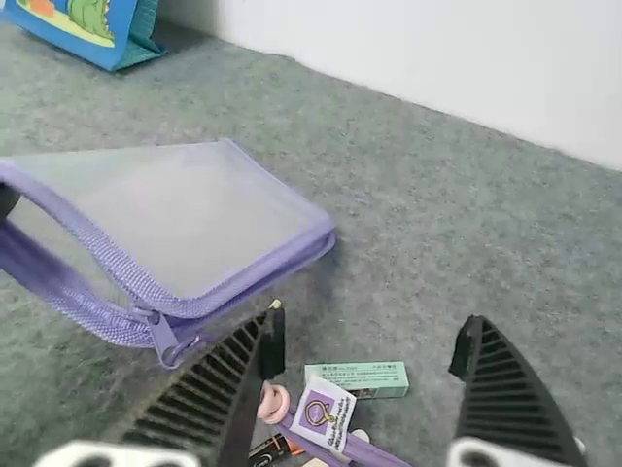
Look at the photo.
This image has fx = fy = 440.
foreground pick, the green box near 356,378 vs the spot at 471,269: the green box near 356,378
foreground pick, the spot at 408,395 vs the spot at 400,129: the spot at 408,395
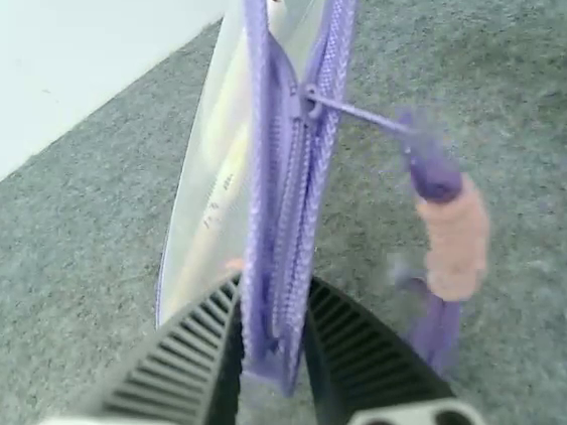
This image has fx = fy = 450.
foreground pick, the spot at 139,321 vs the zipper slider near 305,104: the zipper slider near 305,104
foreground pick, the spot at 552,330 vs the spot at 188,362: the spot at 188,362
